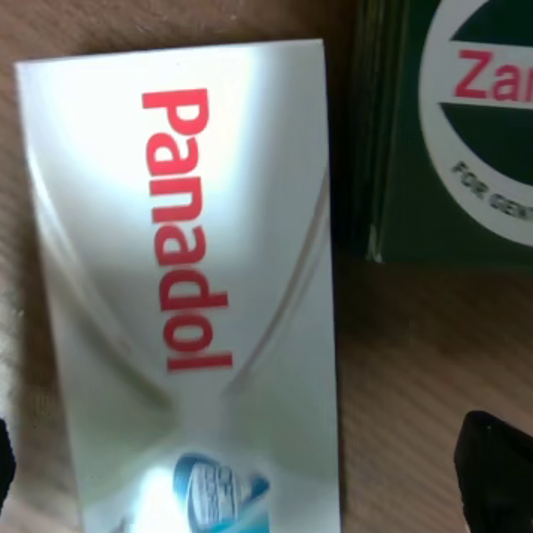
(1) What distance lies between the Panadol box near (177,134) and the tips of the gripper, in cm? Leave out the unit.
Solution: 5.8
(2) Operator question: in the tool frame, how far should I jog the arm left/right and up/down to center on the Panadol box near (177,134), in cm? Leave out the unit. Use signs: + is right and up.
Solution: [-0.7, 5.7]
